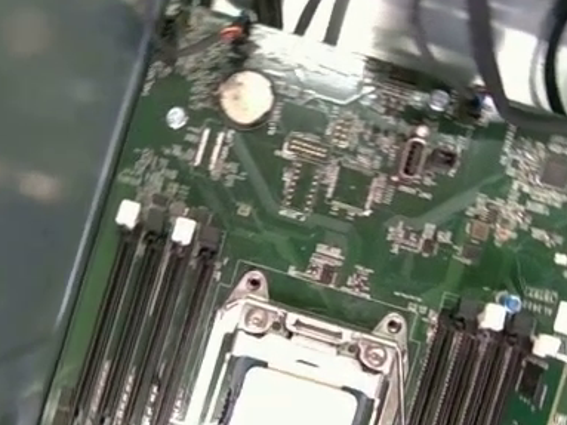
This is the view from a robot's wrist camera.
Could you figure out which of the spot at pixel 48,136 and the spot at pixel 218,205 is farther away? Answer: The spot at pixel 218,205
What's the distance between the spot at pixel 560,283 and the cpu seen at 283,415 (meters)? Roughly is fine. Answer: 0.12 m
Estimate how far from the lens the cpu seen at 283,415 is. (in meters) Roughly is fine. Answer: 0.22 m
need distance the spot at pixel 452,267 to the spot at pixel 218,205
(in meters) Roughly is fine. Answer: 0.09 m
Okay, how far behind the spot at pixel 59,209 does the spot at pixel 276,304 sit (meters)? Roughly is fine. Answer: 0.04 m
The spot at pixel 12,376 is how far from the spot at pixel 48,136 (meters)? Roughly is fine. Answer: 0.08 m
Determine whether the spot at pixel 12,376 is located at a distance greater than 0.093 m from the camera. (yes/no) Answer: Yes
Give the depth of the spot at pixel 452,267 relative to the camera. (in meters) Roughly is fine. Answer: 0.23 m
